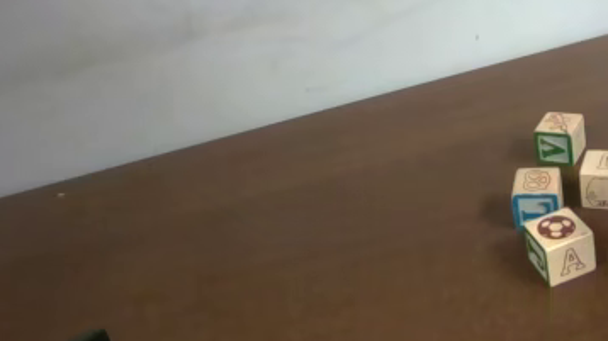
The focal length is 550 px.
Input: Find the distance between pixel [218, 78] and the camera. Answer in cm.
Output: 63.2cm
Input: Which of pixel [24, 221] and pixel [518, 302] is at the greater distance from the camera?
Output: pixel [24, 221]
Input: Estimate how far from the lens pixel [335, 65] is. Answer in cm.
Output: 61.6cm
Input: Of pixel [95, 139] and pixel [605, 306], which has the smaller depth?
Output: pixel [605, 306]
